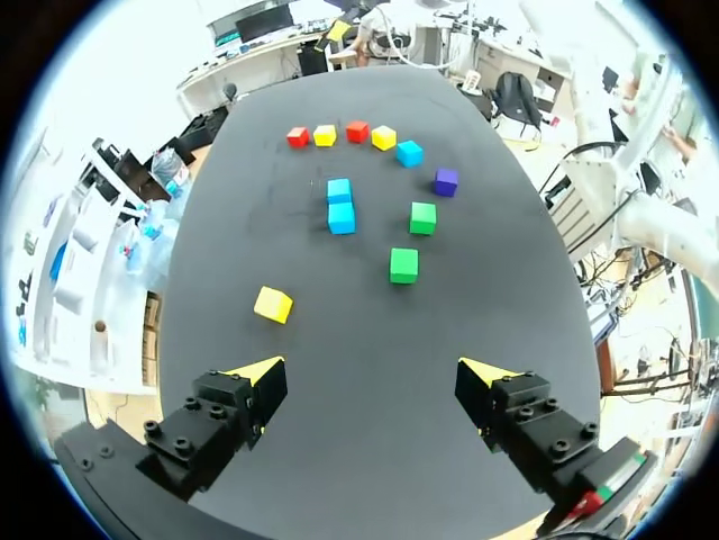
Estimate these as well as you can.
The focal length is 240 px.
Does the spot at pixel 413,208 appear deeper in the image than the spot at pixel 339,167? No
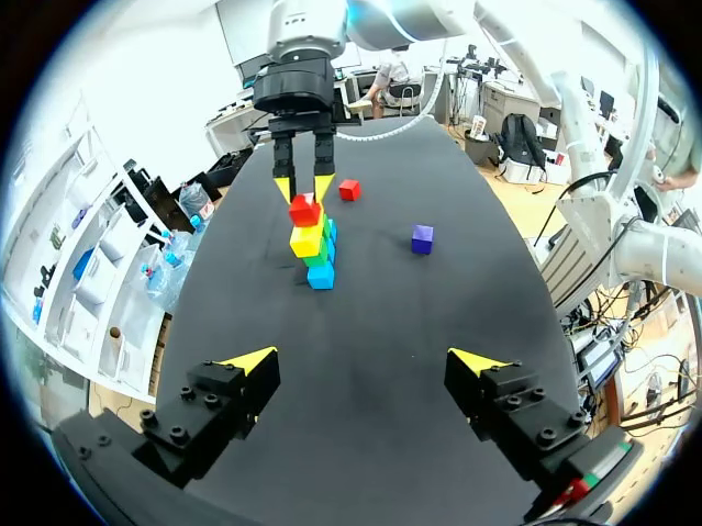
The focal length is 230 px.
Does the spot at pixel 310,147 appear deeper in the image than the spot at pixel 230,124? No
